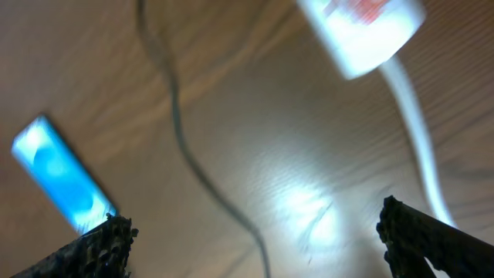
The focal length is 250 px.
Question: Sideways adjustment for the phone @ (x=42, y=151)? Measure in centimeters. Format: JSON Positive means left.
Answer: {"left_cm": 26.7}

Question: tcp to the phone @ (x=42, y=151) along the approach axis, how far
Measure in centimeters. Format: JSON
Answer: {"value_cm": 21.4}

